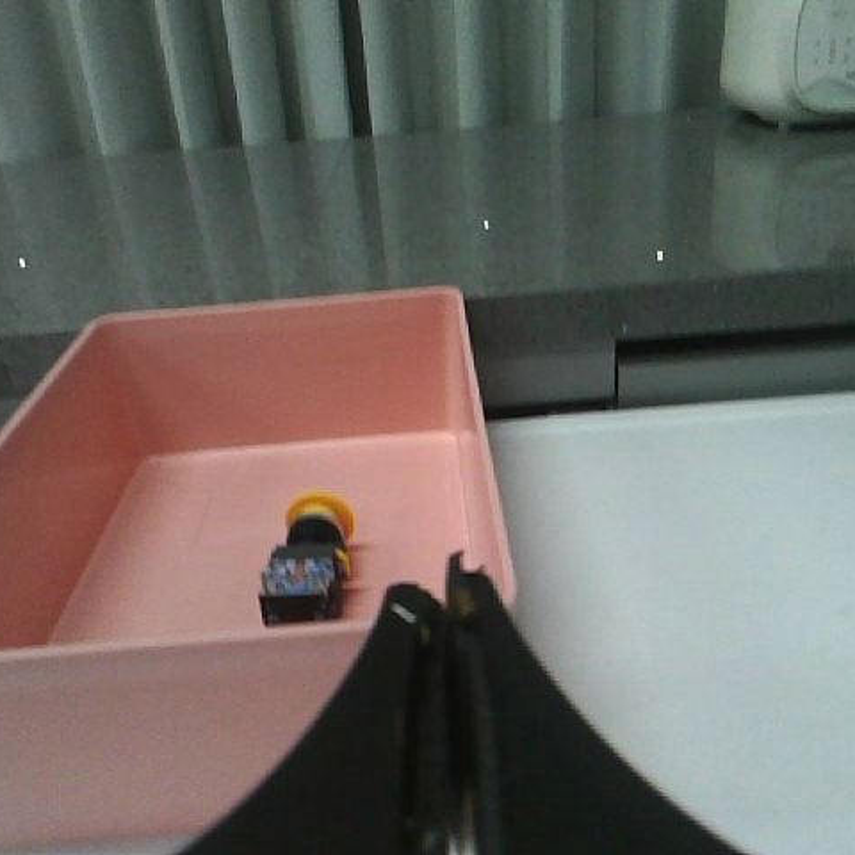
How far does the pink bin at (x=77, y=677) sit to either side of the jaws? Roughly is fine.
Left by 0.12 m

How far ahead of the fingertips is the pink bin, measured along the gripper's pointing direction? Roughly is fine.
Around 0.15 m

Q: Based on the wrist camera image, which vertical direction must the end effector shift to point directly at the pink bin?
Down

